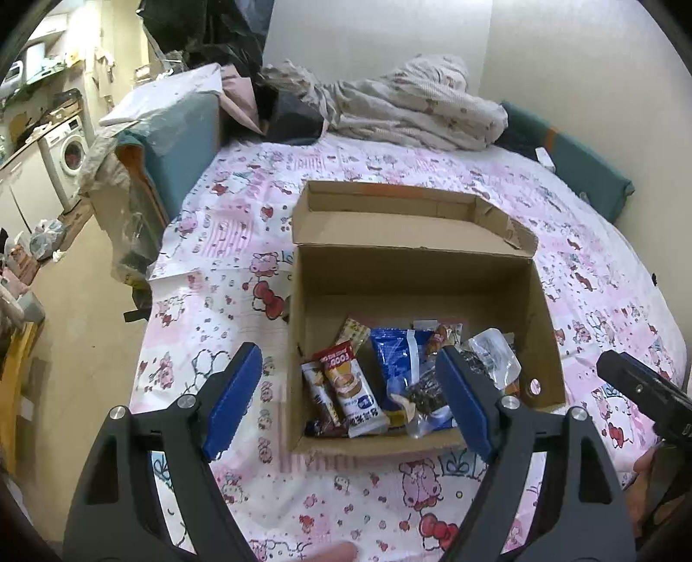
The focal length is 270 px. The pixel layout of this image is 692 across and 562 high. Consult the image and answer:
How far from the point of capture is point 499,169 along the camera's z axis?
2.677 feet

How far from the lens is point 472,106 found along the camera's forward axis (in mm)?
761

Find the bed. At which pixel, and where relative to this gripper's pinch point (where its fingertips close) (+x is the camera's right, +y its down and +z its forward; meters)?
[216, 267], offset (-0.206, -0.050, 0.254)

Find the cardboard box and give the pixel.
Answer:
(299, 346)

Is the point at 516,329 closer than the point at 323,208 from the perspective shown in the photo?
Yes

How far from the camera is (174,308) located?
1.121 feet

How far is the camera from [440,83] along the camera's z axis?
2.811ft

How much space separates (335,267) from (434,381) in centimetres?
15.7

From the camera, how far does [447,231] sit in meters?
0.330

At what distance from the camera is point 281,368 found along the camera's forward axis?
299 mm

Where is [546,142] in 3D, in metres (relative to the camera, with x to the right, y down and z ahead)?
(0.955, -0.646, 0.892)

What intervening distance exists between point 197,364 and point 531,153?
145.0 cm

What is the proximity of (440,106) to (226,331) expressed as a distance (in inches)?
38.19

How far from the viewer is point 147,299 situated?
57.1 cm

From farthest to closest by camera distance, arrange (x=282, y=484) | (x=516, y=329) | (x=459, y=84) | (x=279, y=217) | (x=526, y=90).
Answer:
1. (x=526, y=90)
2. (x=459, y=84)
3. (x=279, y=217)
4. (x=516, y=329)
5. (x=282, y=484)

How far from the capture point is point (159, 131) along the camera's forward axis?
0.324m

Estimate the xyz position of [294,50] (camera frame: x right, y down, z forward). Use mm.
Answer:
(-285, -1219, 1027)

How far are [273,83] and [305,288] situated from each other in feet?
3.058

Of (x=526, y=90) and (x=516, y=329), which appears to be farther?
(x=526, y=90)
